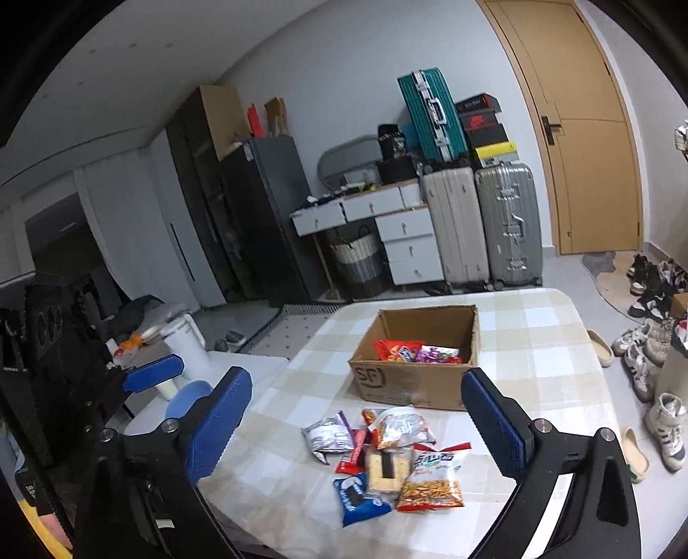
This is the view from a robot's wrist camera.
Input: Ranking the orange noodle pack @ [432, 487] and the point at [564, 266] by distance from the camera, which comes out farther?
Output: the point at [564, 266]
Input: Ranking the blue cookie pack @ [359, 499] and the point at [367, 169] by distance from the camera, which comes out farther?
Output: the point at [367, 169]
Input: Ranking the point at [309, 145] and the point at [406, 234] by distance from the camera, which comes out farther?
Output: the point at [309, 145]
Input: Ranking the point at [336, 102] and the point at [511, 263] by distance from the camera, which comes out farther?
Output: the point at [336, 102]
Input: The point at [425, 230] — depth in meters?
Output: approximately 1.56 m
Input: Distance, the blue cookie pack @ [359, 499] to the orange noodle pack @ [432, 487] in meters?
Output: approximately 0.09 m
